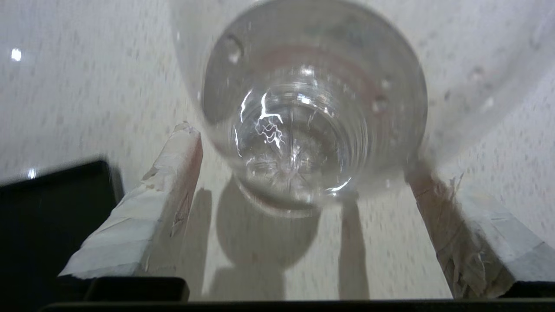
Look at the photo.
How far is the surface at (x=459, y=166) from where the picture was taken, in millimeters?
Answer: 180 millimeters
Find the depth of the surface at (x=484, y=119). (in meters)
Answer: 0.182 meters
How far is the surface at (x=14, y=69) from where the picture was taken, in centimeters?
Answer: 18.4 centimeters
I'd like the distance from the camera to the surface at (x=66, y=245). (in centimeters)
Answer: 16.7 centimeters
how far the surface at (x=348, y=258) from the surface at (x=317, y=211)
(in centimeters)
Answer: 3.5 centimeters
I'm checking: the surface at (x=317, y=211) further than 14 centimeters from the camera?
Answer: yes
